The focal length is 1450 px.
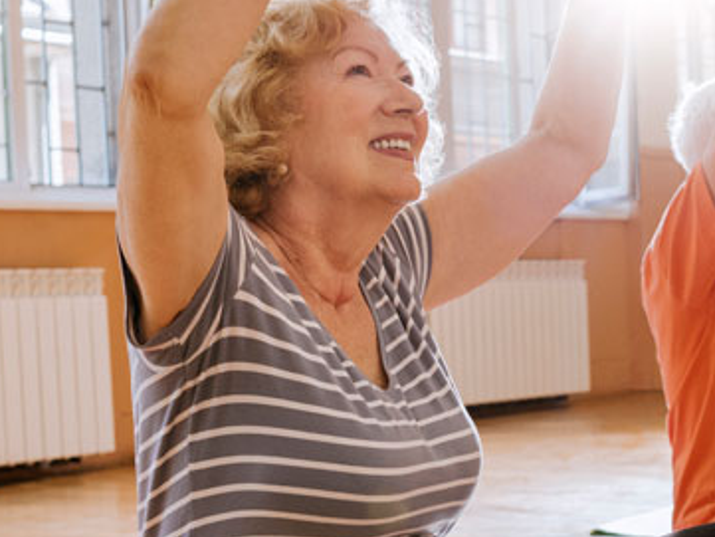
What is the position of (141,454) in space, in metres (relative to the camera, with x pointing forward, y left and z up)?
(1.14, 0.17, -0.14)

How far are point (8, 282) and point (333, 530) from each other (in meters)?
4.04

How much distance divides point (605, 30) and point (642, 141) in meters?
5.89

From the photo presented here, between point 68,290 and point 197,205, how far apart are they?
166 inches

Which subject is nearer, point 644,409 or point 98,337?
point 98,337

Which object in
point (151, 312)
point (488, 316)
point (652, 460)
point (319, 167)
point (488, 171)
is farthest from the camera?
point (488, 316)

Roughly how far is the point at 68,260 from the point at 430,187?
386 cm

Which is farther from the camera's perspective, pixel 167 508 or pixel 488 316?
pixel 488 316

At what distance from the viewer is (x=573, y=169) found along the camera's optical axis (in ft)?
5.01

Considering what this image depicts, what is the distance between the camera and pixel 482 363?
21.0 ft

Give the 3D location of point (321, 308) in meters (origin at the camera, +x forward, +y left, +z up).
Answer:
(1.25, 0.03, -0.03)

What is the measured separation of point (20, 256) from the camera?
16.8 ft

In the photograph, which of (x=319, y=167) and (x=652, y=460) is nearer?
(x=319, y=167)

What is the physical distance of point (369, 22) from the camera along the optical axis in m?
1.32

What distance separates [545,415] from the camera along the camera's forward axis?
6.58m

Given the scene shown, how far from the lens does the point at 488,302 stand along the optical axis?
6.44m

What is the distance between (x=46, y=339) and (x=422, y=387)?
3.96 metres

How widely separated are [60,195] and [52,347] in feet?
1.87

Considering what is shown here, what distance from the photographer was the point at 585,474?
4464 millimetres

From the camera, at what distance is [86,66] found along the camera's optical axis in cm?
538

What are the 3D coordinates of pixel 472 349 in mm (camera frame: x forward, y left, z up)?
(6359, -505, -357)

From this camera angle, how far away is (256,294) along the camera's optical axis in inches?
43.7

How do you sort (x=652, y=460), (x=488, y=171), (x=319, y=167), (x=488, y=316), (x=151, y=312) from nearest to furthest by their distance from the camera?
(x=151, y=312)
(x=319, y=167)
(x=488, y=171)
(x=652, y=460)
(x=488, y=316)
